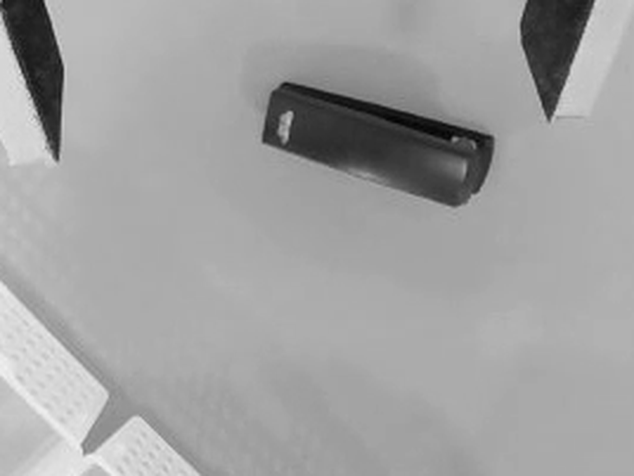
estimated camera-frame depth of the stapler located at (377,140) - 41.2 centimetres
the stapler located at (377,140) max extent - 11.7 centimetres
